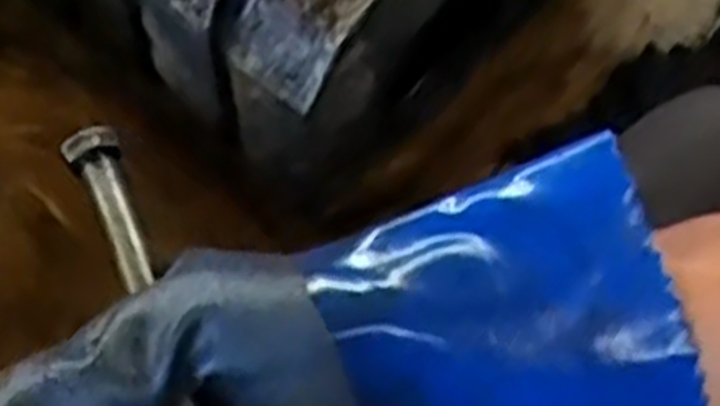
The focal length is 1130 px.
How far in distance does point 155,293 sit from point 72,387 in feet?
0.11

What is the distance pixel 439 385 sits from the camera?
0.32 metres

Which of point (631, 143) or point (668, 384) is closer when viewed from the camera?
point (668, 384)

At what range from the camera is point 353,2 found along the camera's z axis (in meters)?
0.74

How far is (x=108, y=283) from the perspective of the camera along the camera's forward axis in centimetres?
92.4

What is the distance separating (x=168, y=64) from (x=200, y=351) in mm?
641

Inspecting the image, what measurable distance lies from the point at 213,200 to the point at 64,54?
0.23 m

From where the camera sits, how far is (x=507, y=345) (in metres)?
0.31

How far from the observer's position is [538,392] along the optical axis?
31.9cm

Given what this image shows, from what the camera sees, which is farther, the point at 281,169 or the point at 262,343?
the point at 281,169

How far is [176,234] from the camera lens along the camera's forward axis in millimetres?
907

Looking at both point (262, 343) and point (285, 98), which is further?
point (285, 98)

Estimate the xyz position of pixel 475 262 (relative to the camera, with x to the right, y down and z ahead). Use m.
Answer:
(0.032, 0.016, 0.315)

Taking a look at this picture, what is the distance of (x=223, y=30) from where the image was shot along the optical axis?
2.601 ft

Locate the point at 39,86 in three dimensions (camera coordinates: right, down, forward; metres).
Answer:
(-0.284, -0.103, 0.984)

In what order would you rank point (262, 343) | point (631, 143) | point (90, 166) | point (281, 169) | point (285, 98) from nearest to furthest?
point (262, 343), point (90, 166), point (631, 143), point (285, 98), point (281, 169)

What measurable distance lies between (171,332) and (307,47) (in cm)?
47.1

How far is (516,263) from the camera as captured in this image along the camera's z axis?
318mm

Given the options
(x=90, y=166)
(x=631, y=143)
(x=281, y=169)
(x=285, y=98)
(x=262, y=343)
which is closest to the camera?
(x=262, y=343)

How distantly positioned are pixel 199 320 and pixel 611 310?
0.11m

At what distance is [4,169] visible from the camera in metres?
0.96

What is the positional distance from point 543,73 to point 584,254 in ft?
2.45

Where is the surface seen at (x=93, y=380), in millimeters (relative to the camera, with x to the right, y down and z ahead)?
(-71, 47, 298)
